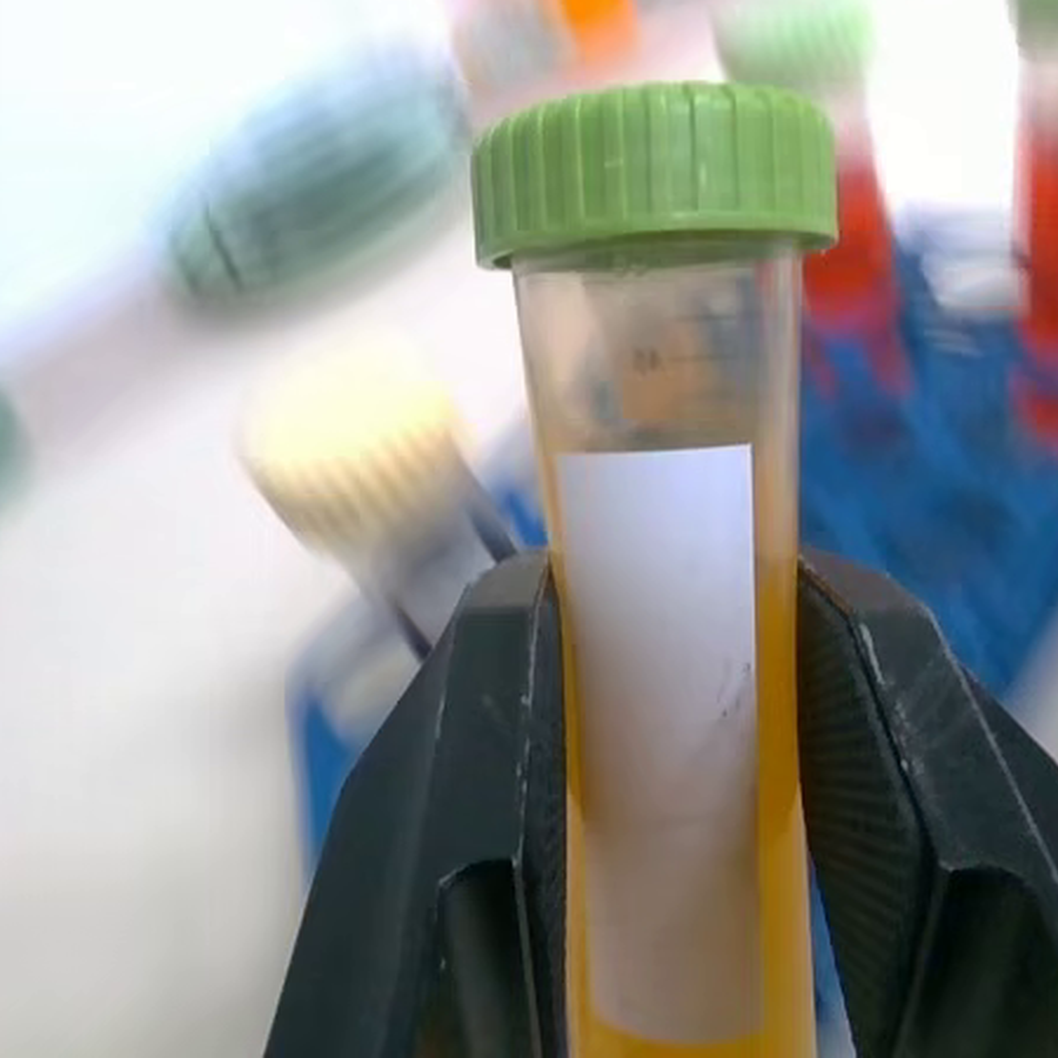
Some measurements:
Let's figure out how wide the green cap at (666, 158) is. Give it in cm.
Roughly 1.1 cm
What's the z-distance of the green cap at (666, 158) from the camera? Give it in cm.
Roughly 7.2 cm
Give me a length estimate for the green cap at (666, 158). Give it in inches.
Roughly 1.2 in
